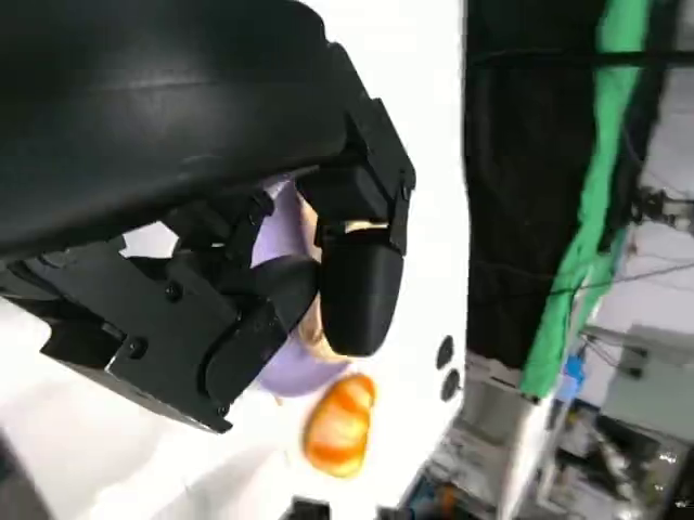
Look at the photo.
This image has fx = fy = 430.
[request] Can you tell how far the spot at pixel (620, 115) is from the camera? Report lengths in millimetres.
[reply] 749
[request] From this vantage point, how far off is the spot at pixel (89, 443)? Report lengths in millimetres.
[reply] 237
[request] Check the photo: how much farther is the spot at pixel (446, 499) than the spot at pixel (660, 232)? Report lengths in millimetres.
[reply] 646
